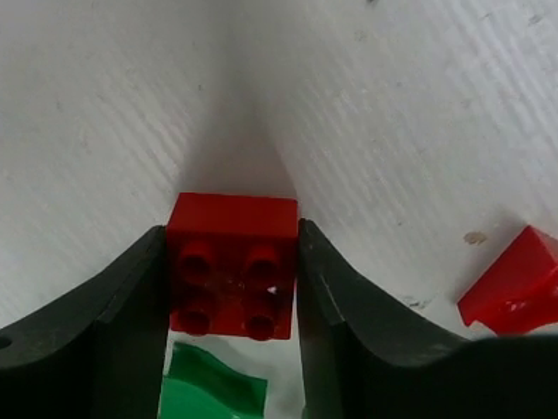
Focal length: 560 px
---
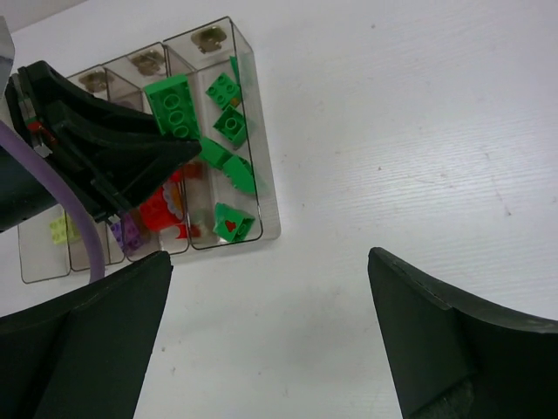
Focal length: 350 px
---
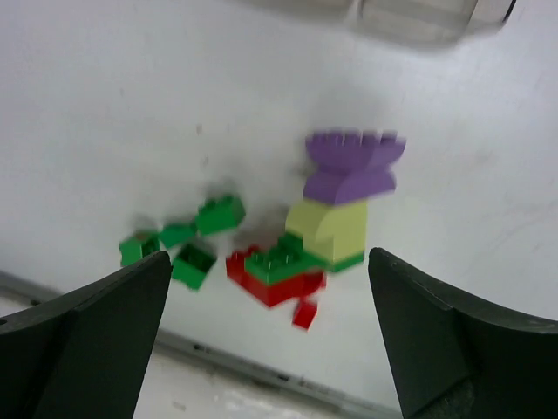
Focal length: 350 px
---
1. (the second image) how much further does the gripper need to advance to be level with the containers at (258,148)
About 20.7 cm along the axis.
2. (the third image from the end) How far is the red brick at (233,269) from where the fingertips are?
1.2 cm from the fingertips.
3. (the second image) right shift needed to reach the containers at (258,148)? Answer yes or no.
no
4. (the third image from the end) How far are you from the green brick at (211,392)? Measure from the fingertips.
5.4 cm away.
